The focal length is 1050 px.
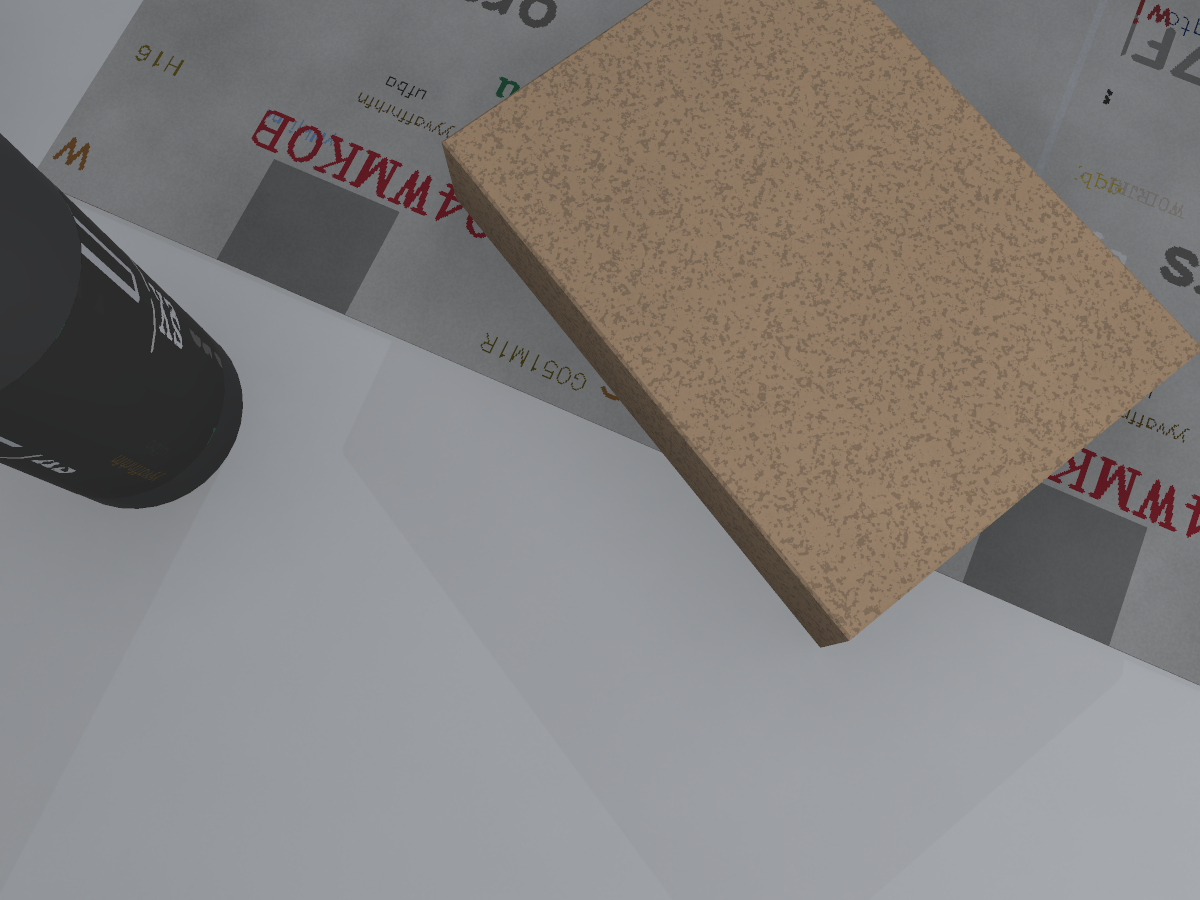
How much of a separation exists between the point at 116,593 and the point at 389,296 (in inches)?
4.19

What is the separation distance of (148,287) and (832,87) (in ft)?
0.57

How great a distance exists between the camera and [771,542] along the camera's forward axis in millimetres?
246

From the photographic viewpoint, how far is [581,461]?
0.930 feet

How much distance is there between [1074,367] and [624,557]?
0.12m

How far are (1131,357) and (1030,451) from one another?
36 mm

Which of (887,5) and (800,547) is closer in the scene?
(800,547)

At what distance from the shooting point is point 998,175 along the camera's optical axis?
26.8 cm

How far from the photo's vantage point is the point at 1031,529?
280mm

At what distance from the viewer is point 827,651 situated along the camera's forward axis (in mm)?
272

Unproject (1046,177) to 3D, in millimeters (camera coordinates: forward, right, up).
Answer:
(304, 129, 79)

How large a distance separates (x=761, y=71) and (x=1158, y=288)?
0.13 m

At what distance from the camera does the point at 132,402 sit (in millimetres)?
226

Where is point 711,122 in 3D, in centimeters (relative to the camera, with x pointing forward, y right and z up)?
(27.1, 2.9, 8.4)

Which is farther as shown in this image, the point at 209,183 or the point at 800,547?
the point at 209,183

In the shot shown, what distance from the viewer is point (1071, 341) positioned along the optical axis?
0.26 metres

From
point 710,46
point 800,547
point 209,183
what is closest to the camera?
point 800,547

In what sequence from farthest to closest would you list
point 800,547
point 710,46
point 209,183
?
point 209,183 → point 710,46 → point 800,547

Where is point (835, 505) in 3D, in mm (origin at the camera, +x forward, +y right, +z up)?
(247, 55, -13)

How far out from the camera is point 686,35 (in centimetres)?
27.6

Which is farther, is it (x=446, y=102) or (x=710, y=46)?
(x=446, y=102)

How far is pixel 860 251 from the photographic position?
263 millimetres

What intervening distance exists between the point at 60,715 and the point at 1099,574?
271 mm
